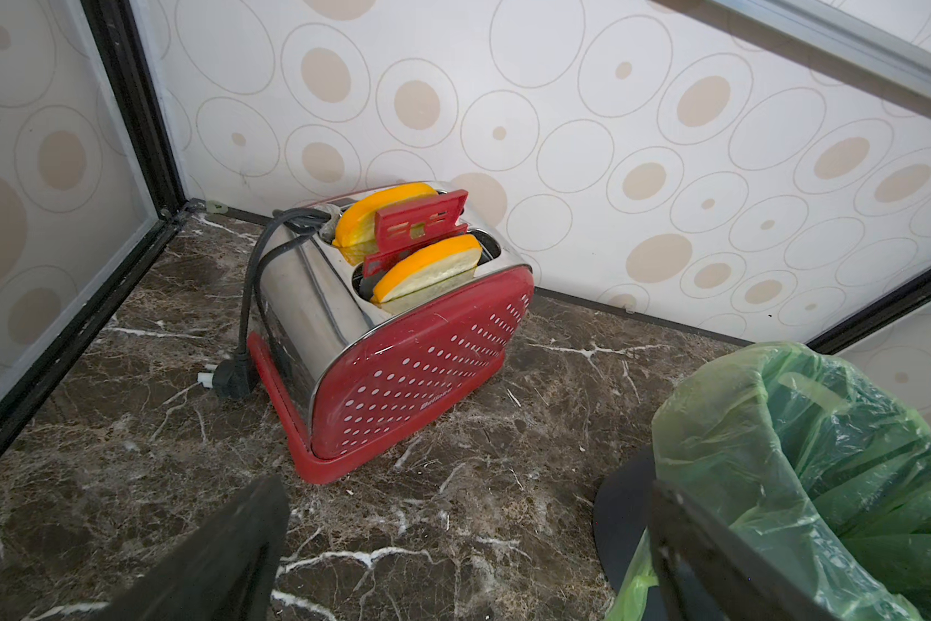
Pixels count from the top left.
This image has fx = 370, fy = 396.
**how far left or right do the fingers have to go to be in line with the green-bagged bin @ <831, 474>
[a] right by 340 millimeters
[b] left by 340 millimeters**
a

**Going 400 millimeters along the direction the fingers point: short of the green-bagged bin @ <831, 474> still?
[a] No
[b] Yes**
a

